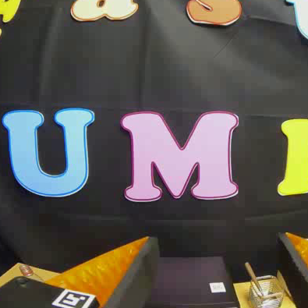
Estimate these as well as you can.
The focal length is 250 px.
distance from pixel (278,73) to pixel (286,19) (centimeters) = 23.3
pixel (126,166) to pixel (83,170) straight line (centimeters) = 13.4
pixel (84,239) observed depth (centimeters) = 75.0
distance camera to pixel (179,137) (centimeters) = 69.6
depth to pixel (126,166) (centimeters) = 71.3
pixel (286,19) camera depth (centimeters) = 63.1
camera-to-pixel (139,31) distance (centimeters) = 66.2
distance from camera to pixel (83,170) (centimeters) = 71.9
